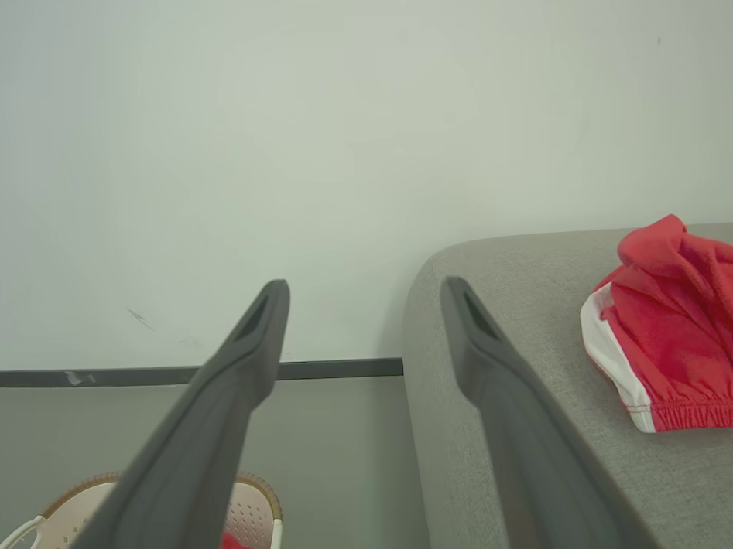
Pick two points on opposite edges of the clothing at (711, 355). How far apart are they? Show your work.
Physical size: about 10.9 cm
Opposite edges: (706, 427), (720, 242)
Size in the image = sqrt((720 - 706)^2 + (427 - 242)^2) = 186 px
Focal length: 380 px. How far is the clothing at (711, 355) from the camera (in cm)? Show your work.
Distance from the camera = focal length * physical size / size in the image = 380 * 10.9 / 186 = 22.3 cm
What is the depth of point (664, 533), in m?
0.191
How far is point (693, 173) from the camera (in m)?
0.537
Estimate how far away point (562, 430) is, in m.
0.063
